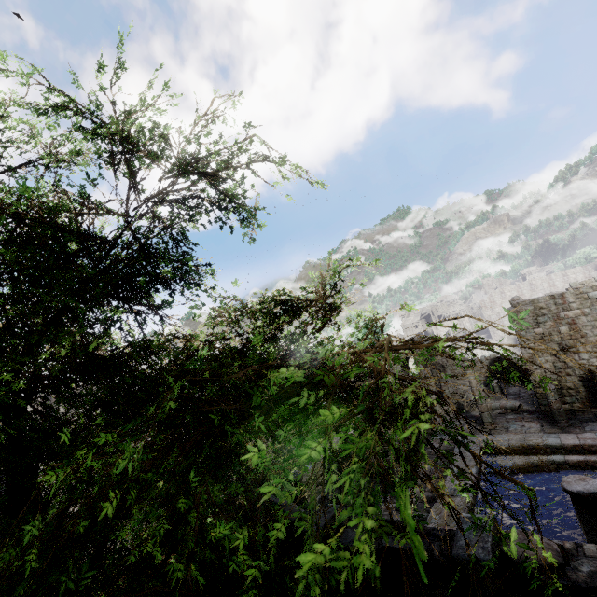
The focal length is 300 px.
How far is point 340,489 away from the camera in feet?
48.2

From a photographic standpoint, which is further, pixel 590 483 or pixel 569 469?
pixel 569 469

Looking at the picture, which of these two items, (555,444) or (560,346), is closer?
(555,444)

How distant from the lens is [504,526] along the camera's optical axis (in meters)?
10.7

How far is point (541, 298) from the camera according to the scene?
18.6 m

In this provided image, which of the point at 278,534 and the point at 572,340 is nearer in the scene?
the point at 278,534

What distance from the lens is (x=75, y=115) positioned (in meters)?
2.34

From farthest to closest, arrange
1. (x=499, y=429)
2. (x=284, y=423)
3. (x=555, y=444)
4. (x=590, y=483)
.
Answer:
1. (x=499, y=429)
2. (x=555, y=444)
3. (x=590, y=483)
4. (x=284, y=423)

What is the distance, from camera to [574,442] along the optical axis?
44.5ft

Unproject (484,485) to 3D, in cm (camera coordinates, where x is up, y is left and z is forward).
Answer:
(-839, -835, 1339)

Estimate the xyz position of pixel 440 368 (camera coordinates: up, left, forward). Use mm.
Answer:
(-7292, -14729, 30906)

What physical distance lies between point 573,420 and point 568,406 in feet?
6.75

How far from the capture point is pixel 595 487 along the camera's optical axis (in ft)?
17.2

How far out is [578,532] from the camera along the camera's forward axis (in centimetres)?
956

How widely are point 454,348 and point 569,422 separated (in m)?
20.7

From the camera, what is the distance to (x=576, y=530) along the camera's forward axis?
966cm

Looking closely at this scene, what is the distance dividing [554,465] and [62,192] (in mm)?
19029

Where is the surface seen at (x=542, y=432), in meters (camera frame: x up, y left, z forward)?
(-7.14, -13.02, 15.93)

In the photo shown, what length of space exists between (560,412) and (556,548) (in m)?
16.8

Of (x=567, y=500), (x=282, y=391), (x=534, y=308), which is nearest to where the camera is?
(x=282, y=391)

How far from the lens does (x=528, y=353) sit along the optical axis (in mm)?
18781

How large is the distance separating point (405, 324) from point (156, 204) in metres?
82.8

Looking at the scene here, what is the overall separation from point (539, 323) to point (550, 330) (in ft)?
2.27
